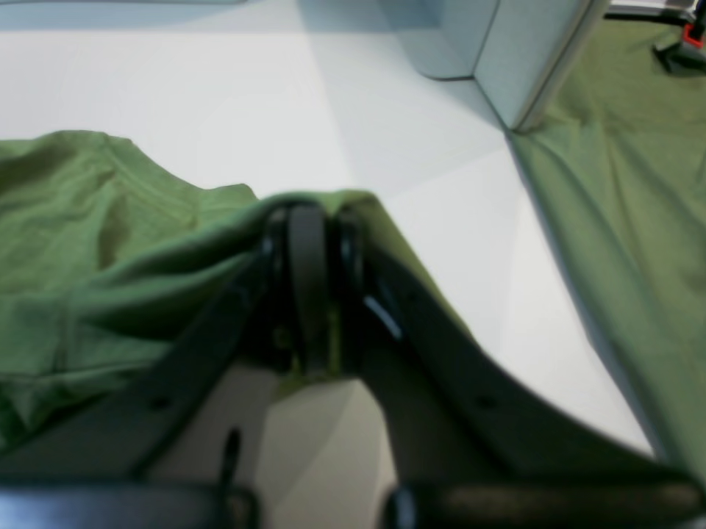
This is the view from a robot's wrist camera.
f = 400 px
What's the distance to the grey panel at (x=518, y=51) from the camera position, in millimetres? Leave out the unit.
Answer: 388
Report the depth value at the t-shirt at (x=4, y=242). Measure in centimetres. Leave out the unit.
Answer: 24.7
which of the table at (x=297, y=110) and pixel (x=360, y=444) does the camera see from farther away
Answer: table at (x=297, y=110)
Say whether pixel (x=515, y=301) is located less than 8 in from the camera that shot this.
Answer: No.
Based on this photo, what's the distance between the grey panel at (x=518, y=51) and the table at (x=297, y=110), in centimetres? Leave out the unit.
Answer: 21.5
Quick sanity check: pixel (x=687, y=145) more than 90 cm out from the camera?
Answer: No.
